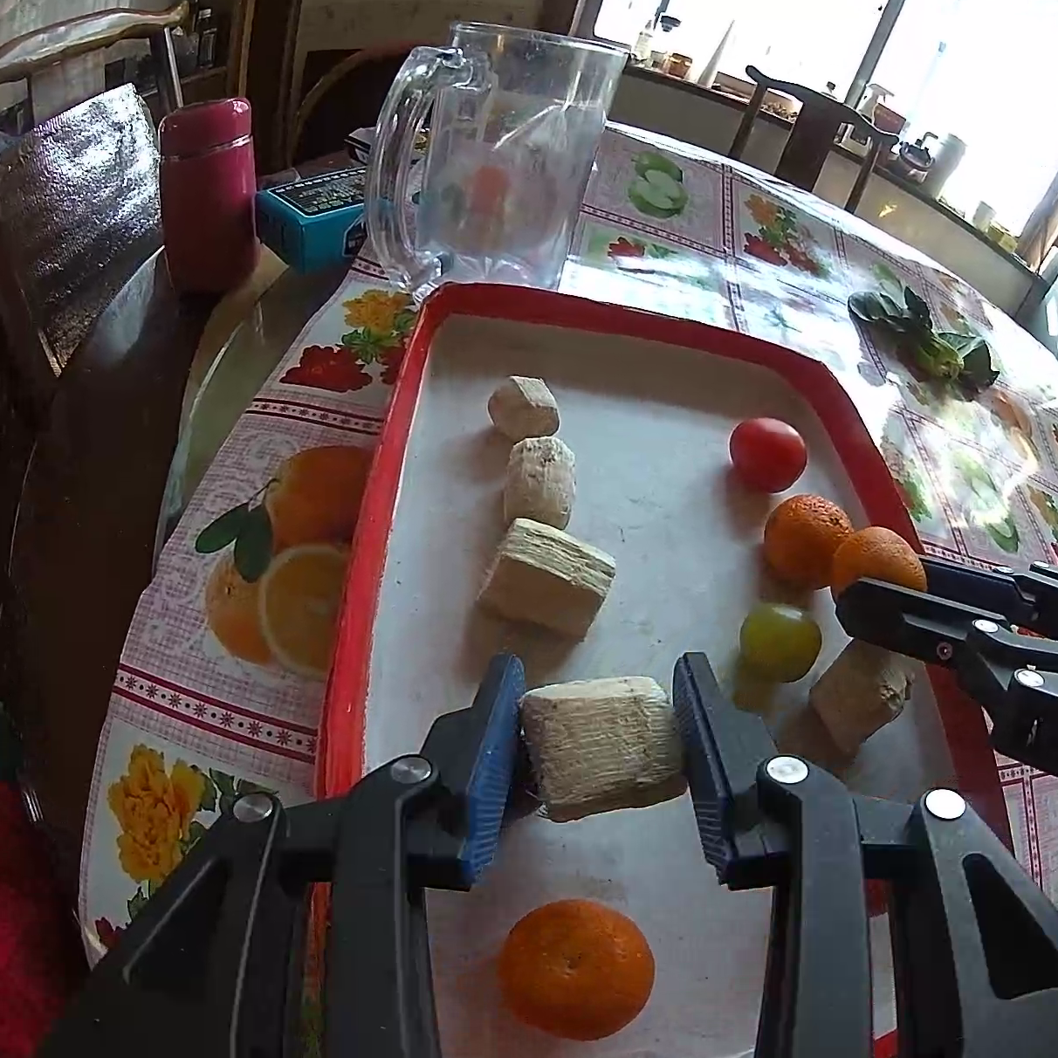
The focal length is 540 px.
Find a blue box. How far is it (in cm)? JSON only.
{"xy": [314, 211], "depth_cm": 23.3}
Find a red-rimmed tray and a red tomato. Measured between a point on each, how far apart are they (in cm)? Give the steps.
Red-rimmed tray: pixel (380, 482), depth ≈ 14.8 cm
Red tomato: pixel (768, 453), depth ≈ 21.1 cm
Offset in the image plane ≈ 13.5 cm
Depth offset = 21.1 - 14.8 = 6.3 cm
Distance = sqrt(offset in the image plane^2 + depth offset^2) = sqrt(13.5^2 + 6.3^2) = 14.9 cm
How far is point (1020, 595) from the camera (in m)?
0.140
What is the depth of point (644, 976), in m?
0.087
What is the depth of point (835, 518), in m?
0.186
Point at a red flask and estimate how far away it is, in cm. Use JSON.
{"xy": [209, 194], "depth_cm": 21.6}
